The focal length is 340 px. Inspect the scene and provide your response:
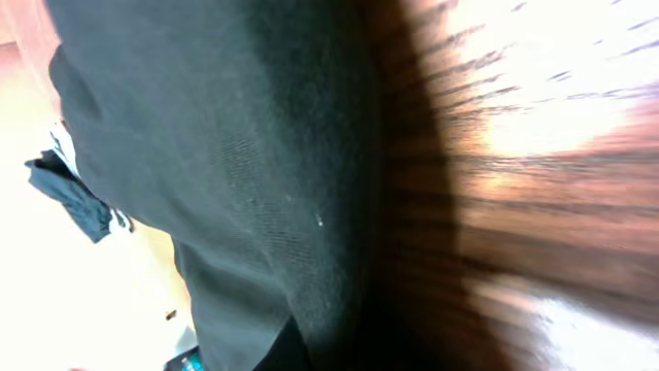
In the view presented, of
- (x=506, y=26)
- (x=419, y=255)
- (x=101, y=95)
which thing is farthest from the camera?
(x=101, y=95)

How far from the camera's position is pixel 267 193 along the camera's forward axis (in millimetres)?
88

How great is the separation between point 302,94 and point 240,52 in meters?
0.021

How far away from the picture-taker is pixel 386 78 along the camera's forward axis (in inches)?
3.04

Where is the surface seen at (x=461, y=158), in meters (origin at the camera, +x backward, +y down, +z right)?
(-0.073, -0.006, 0.029)

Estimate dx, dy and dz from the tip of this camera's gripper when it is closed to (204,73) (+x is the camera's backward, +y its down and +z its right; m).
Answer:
(-0.003, -0.067, -0.036)

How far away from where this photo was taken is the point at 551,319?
7.4 centimetres

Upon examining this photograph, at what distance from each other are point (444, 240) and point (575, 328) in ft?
0.105

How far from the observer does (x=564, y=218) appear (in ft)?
0.206

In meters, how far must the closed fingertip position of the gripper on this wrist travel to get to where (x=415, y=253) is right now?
0.030

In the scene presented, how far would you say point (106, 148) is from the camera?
0.662 feet

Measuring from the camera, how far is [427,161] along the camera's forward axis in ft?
0.261

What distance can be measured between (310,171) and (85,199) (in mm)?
818

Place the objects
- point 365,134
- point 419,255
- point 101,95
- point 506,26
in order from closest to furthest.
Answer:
point 506,26 → point 365,134 → point 419,255 → point 101,95

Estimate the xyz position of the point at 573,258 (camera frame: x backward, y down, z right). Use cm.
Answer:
(-6.5, 1.4, 4.8)

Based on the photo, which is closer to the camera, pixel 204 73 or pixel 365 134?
pixel 365 134

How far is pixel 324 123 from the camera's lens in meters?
0.075

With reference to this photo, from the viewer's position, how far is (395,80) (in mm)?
76

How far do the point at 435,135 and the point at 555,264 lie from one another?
36mm

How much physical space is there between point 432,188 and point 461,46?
3.3 centimetres

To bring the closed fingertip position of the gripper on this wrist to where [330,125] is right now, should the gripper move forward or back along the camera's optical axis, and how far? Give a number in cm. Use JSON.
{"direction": "back", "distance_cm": 2.0}

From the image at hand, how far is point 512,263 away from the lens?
7.5cm

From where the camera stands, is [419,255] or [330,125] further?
[419,255]

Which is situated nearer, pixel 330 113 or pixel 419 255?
pixel 330 113

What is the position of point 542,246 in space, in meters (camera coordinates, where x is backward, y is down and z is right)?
(-0.069, 0.013, 0.045)

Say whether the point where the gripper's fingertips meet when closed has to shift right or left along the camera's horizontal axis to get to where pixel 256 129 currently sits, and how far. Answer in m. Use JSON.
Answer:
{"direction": "left", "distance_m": 0.017}
